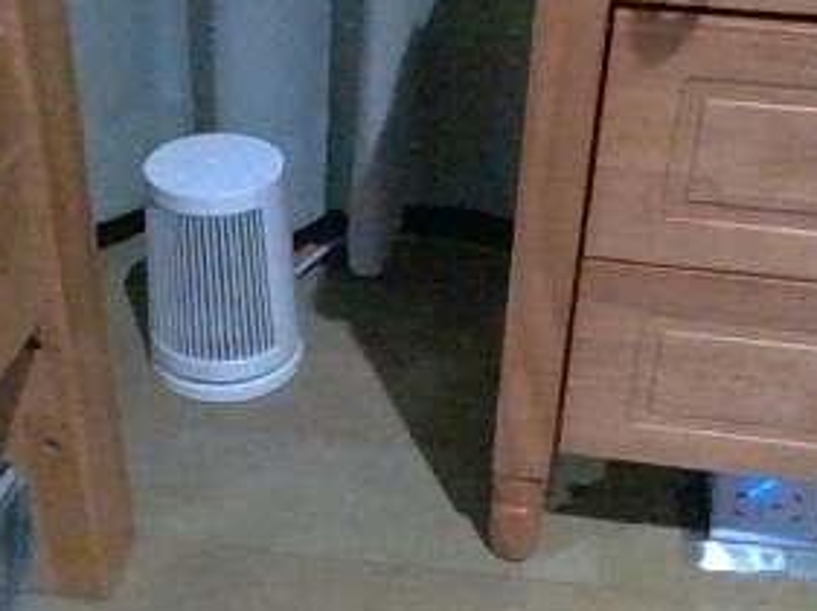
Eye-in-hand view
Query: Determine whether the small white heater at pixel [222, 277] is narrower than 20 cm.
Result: Yes.
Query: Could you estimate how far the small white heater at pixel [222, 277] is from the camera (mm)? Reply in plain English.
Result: Seen from the camera, the small white heater at pixel [222, 277] lies at a depth of 905 mm.
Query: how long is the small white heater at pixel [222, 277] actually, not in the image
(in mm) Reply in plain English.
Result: The true length of the small white heater at pixel [222, 277], not its pixel size, is 218 mm.
